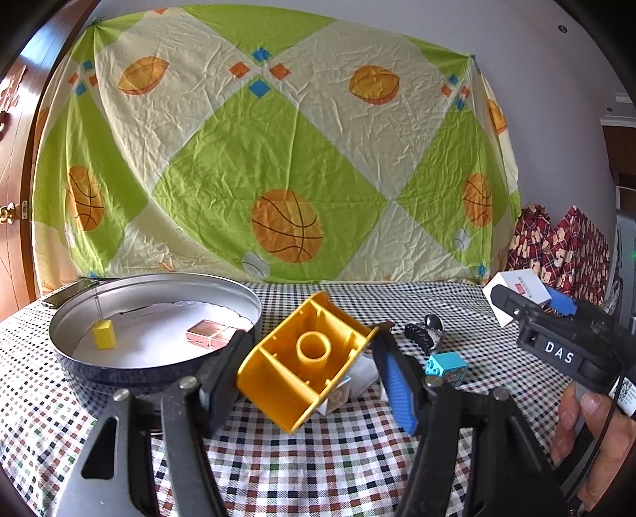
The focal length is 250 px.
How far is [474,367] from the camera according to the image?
25.7cm

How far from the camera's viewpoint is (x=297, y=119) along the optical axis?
17.36 inches

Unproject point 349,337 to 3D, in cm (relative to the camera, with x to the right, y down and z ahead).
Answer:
(1.6, 2.6, 9.5)

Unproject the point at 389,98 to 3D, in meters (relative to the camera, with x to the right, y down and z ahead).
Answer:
(0.192, -0.423, 0.461)

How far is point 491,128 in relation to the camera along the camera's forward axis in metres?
0.53

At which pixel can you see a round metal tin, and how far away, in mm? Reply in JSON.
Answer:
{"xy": [155, 318], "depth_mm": 317}

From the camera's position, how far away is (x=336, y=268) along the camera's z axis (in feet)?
1.86

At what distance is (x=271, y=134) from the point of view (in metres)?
0.44

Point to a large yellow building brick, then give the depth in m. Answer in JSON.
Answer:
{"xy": [306, 358], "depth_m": 0.087}

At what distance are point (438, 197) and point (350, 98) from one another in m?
0.33

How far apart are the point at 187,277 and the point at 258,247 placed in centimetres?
19.1

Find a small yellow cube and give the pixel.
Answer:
(104,335)

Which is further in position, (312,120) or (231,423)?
(312,120)

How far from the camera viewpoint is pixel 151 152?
39.3 centimetres

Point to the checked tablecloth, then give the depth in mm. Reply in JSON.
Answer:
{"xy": [318, 457], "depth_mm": 146}

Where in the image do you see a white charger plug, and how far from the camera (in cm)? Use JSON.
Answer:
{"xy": [358, 378], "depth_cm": 22.6}

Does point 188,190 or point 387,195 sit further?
point 387,195

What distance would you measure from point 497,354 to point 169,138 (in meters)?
0.73

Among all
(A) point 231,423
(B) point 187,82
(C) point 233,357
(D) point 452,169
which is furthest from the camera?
(D) point 452,169

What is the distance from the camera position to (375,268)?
1.932ft

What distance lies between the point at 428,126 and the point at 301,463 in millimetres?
705

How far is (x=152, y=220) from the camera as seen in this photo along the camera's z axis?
0.45m

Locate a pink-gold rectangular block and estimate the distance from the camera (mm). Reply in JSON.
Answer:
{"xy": [210, 334], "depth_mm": 272}
